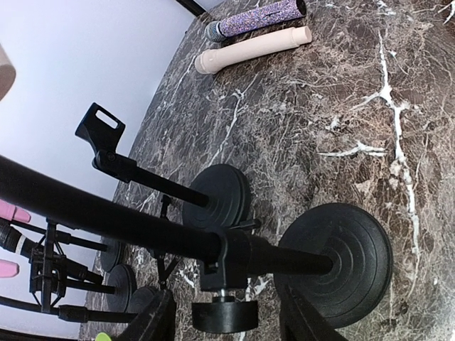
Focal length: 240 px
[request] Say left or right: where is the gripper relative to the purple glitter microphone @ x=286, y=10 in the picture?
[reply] left
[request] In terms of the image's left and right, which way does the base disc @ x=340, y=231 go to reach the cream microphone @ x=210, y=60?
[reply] left
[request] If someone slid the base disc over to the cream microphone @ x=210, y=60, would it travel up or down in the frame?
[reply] up
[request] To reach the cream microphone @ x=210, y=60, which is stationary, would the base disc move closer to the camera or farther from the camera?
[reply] farther
